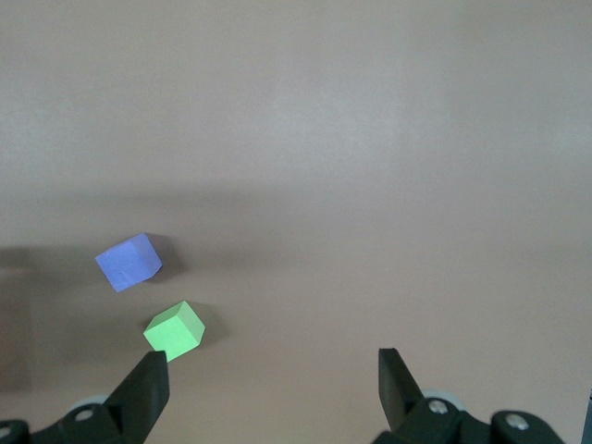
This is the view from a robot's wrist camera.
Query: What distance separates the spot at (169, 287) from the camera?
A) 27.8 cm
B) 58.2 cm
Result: B)
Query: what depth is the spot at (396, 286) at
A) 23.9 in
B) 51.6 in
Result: A)
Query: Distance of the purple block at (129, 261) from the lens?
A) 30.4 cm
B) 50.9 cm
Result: B)
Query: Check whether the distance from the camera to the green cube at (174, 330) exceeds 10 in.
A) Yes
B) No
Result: A)
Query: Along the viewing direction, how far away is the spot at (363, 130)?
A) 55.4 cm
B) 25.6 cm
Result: A)
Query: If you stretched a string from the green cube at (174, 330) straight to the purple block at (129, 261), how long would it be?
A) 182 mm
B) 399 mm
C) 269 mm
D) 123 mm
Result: D)
